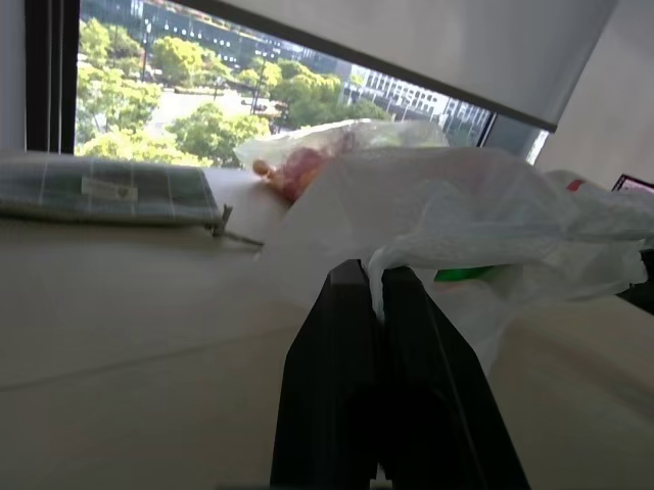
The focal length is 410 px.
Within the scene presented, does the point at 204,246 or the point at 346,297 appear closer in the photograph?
the point at 346,297

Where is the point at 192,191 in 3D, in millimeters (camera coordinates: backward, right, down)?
(-463, -155, -64)

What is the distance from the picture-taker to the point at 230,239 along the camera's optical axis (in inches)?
16.20

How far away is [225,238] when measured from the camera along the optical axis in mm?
408

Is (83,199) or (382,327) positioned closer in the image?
(382,327)

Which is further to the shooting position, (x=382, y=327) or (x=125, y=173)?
(x=125, y=173)

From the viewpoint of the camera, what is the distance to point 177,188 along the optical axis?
1.506 feet

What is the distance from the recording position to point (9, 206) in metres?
0.34

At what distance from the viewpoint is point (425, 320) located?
6.9 centimetres

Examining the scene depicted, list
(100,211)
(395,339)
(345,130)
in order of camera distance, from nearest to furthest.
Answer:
(395,339)
(100,211)
(345,130)

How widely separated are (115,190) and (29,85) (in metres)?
0.44

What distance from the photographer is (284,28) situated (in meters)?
0.81

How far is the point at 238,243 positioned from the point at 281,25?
594mm

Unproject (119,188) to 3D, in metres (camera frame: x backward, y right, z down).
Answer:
(-0.414, -0.216, -0.061)

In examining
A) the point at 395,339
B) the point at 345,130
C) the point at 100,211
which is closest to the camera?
the point at 395,339

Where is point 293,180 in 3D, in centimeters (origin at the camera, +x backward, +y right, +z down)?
(-57.4, -4.8, -9.5)

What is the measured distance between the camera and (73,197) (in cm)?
37.3

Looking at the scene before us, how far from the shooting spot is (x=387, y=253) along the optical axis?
88mm

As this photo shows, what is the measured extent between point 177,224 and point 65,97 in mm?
514

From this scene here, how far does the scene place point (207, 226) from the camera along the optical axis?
0.42 metres

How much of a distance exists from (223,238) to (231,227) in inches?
1.30

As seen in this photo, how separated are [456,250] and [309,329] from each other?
47 millimetres

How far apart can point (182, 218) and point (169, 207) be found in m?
0.02
